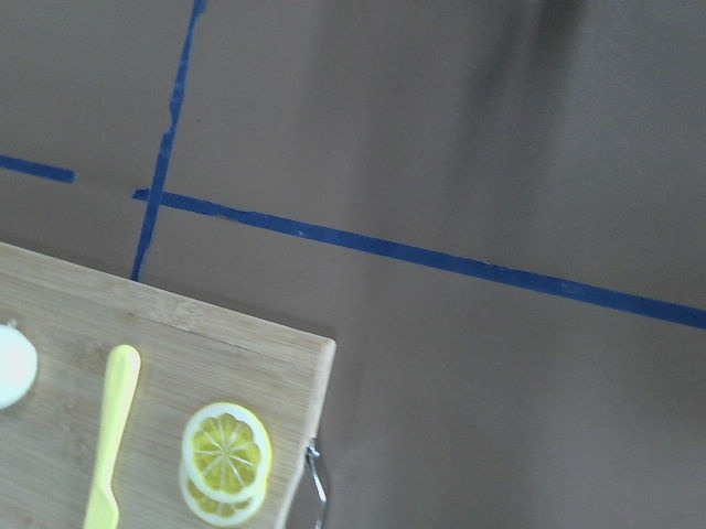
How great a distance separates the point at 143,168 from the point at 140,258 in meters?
0.065

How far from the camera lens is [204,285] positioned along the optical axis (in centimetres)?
35.0

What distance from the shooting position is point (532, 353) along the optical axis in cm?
29.7

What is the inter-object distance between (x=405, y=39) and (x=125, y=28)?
0.211 meters

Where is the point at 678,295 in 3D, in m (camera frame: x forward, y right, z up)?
(0.279, 0.178, -0.018)

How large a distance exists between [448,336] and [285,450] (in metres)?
0.122

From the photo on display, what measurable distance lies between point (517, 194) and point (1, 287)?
36.7 centimetres

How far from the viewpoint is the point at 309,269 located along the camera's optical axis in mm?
332

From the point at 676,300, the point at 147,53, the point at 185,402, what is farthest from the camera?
the point at 147,53

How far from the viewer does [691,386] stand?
0.906 feet

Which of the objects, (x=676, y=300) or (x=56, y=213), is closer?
(x=676, y=300)

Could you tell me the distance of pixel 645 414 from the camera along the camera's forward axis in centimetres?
28.1

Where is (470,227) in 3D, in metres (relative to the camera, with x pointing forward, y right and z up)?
(0.308, 0.070, 0.021)

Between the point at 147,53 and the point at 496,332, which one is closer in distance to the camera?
the point at 496,332

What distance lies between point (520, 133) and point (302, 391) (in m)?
0.203

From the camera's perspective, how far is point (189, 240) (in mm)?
354

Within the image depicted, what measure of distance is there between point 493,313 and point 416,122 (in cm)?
12.7

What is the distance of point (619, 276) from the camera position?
287 millimetres

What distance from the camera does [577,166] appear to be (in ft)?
0.967

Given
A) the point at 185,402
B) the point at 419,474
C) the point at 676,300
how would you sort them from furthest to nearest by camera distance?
the point at 185,402 > the point at 419,474 > the point at 676,300

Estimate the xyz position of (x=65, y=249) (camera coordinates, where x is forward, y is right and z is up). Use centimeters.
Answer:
(38.0, -21.5, 1.0)

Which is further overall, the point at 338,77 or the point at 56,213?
the point at 56,213

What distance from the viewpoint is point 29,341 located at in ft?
1.193
